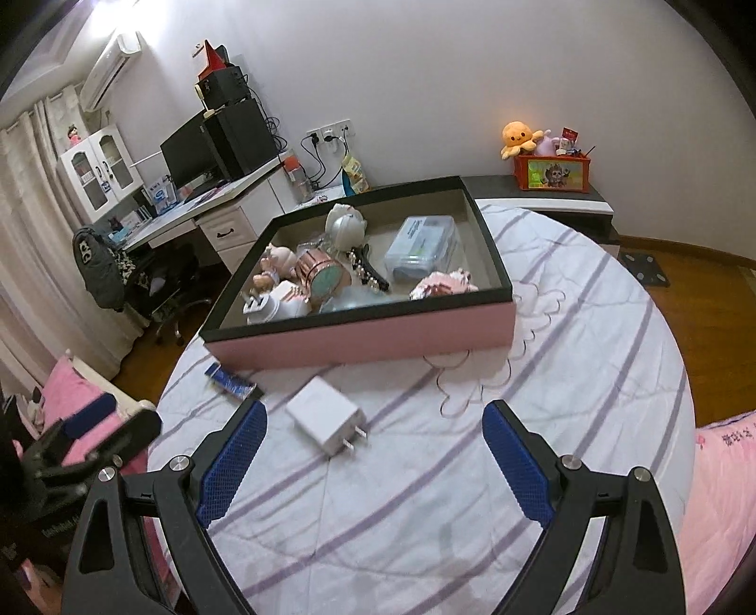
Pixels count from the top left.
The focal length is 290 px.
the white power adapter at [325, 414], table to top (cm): 1.7
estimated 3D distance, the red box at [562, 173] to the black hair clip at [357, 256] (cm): 110.4
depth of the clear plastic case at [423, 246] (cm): 27.7
